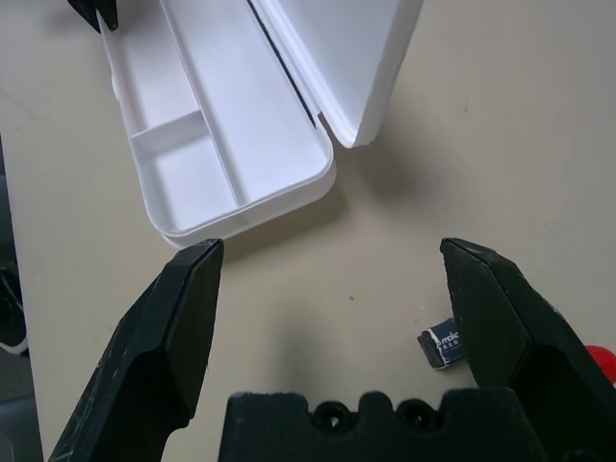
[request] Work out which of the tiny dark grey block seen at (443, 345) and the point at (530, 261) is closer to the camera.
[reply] The tiny dark grey block seen at (443, 345)
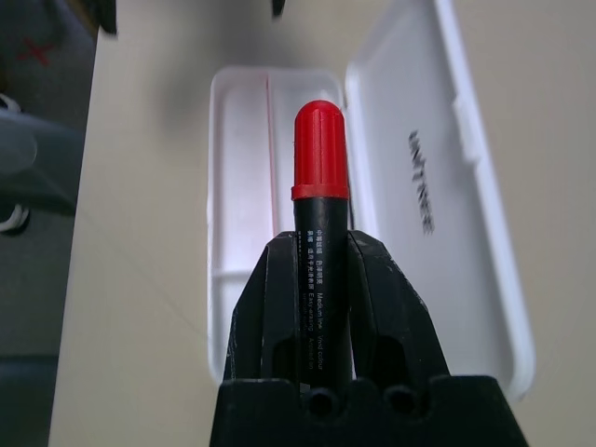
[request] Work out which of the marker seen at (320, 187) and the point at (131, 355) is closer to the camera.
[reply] The marker seen at (320, 187)
